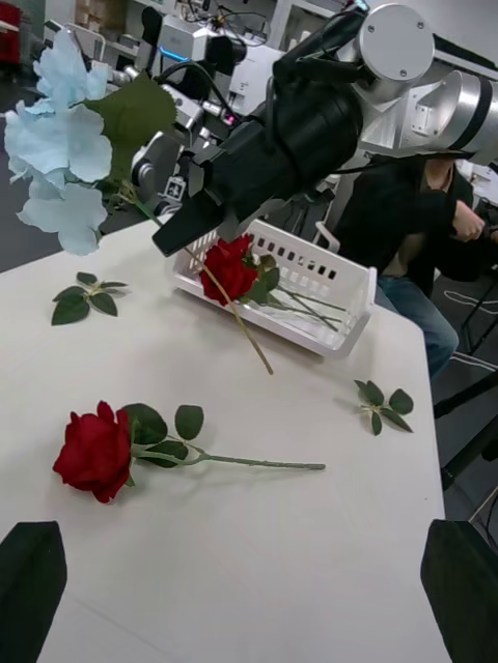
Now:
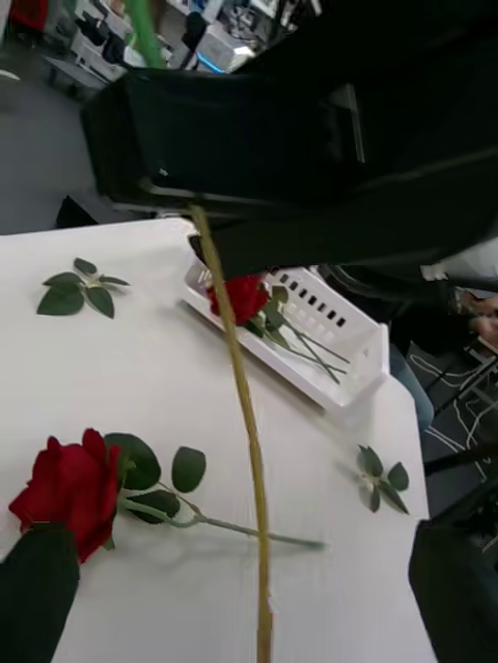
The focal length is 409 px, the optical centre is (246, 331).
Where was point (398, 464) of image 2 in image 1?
[399, 390]
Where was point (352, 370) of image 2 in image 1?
[347, 316]
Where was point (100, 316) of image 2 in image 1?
[105, 316]
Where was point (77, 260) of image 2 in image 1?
[79, 274]
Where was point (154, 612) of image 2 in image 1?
[175, 528]
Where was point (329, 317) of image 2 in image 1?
[320, 272]
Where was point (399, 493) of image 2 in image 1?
[403, 416]
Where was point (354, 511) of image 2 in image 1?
[355, 436]
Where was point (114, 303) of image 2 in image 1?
[116, 303]
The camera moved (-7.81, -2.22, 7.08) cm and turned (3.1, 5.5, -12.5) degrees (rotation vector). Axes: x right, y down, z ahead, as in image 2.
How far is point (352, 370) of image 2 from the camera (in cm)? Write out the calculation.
Same point in image 1: (347, 316)
Lens distortion: small
With the camera's turn undone = (347, 316) rotated by (-3.1, -5.5, 12.5) degrees = (305, 356)
Parallax in x = 305 - 352 = -47 px
Pixels from centre = 305 - 246 = 59 px
Depth = (focal length * move right - pixels from centre * move ahead) / parallax = (409 * (-7.81) - 59 * 7.08) / (-47) = (-3194.29 - 417.72) / (-47) = -3612.01 / (-47) = 76.9 cm
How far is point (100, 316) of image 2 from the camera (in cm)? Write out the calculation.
Same point in image 1: (105, 316)
Lens distortion: small
With the camera's turn undone = (105, 316) rotated by (-3.1, -5.5, 12.5) degrees = (65, 302)
Parallax in x = 65 - 100 = -35 px
Pixels from centre = 65 - 246 = -181 px
Depth = (focal length * move right - pixels from centre * move ahead) / parallax = (409 * (-7.81) - (-181) * 7.08) / (-35) = (-3194.29 - (-1281.48)) / (-35) = -1912.81 / (-35) = 54.7 cm
